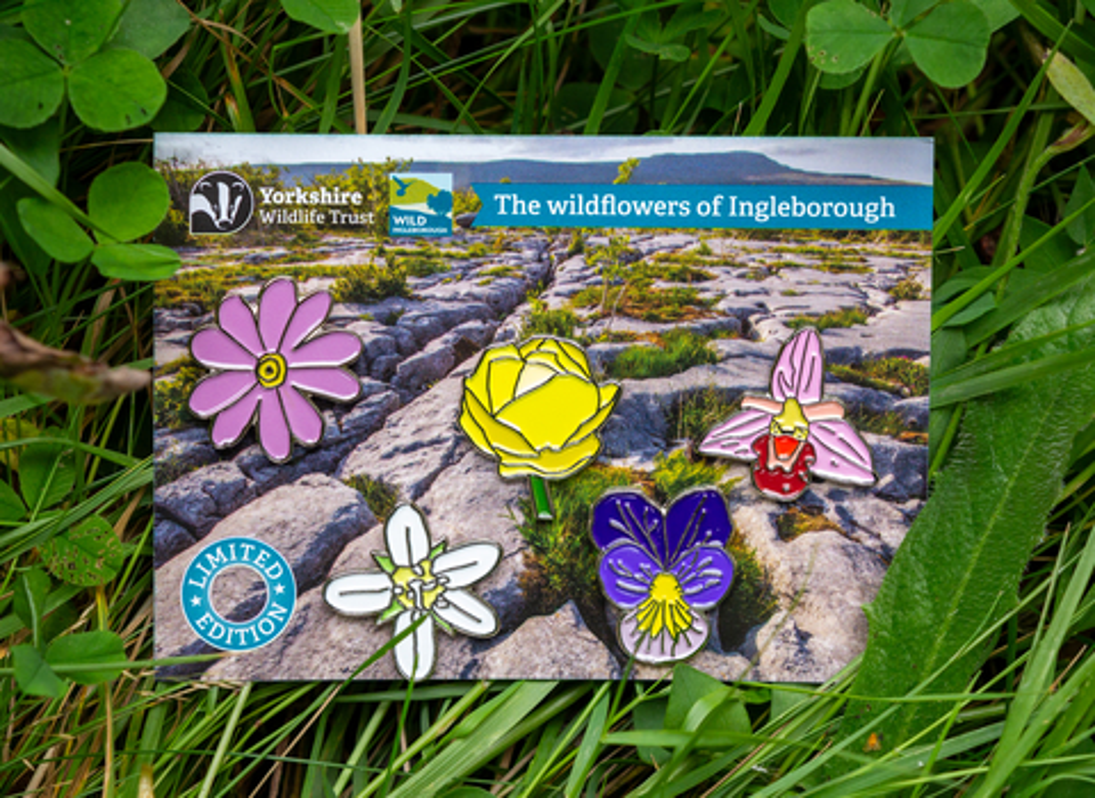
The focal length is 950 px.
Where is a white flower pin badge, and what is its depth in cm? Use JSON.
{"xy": [420, 589], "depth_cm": 17.6}
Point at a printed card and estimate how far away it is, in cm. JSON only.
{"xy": [532, 402], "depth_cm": 17.4}
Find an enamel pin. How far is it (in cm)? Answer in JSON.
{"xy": [537, 411], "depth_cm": 17.4}
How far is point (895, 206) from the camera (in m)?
0.18
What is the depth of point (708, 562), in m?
0.18
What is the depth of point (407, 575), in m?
0.18
